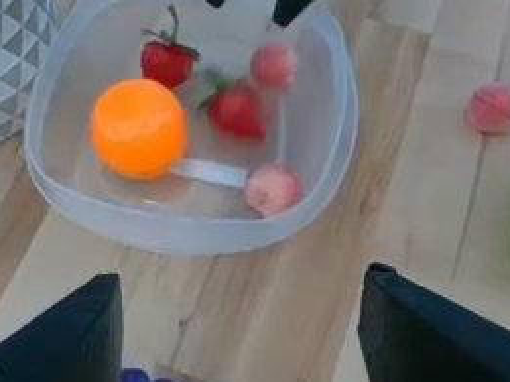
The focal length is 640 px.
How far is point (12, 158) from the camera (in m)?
0.39
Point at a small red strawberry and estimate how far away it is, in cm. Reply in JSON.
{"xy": [168, 60], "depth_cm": 37.4}
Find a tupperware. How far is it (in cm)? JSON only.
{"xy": [310, 119], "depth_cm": 38.1}
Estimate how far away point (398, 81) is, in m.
0.40
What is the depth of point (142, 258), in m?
0.35
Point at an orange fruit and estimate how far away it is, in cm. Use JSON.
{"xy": [138, 123], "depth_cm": 33.3}
